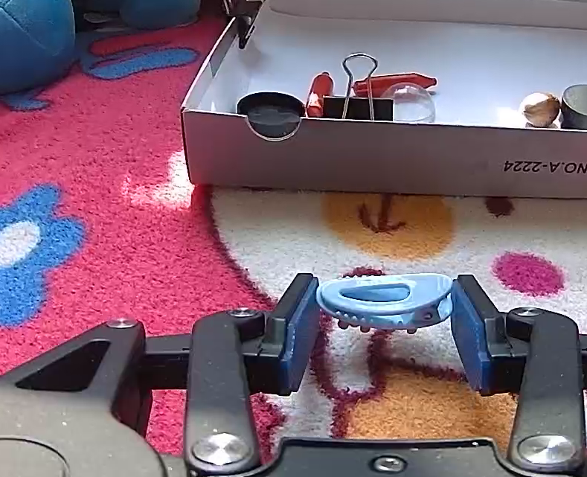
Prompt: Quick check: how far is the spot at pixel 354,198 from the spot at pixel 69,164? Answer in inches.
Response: 5.4

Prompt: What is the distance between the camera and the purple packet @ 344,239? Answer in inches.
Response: not in this picture

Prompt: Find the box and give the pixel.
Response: 489,169

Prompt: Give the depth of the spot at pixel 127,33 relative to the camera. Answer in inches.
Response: 15.3

